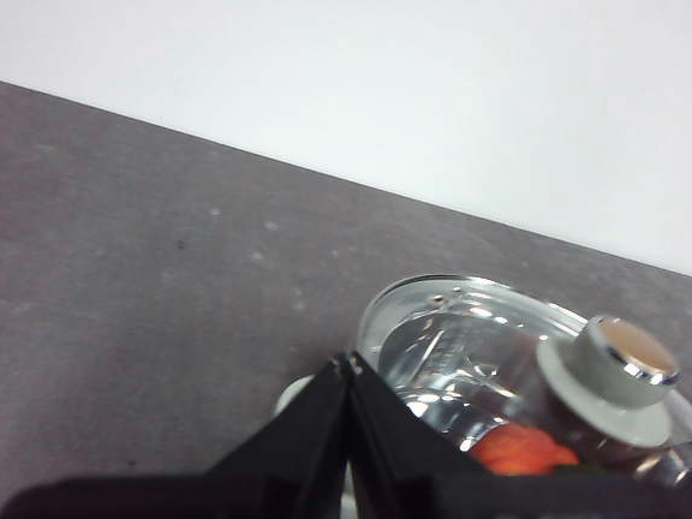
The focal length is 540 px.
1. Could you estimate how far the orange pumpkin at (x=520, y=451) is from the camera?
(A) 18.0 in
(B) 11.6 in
(B) 11.6 in
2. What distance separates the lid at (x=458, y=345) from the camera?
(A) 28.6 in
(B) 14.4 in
(B) 14.4 in
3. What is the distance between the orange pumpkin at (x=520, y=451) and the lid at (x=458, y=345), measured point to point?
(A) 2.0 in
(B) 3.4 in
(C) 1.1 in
(B) 3.4 in
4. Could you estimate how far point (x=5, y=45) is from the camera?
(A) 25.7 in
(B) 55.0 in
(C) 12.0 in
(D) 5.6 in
(A) 25.7 in
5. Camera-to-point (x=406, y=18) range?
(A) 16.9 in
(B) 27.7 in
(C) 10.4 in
(B) 27.7 in
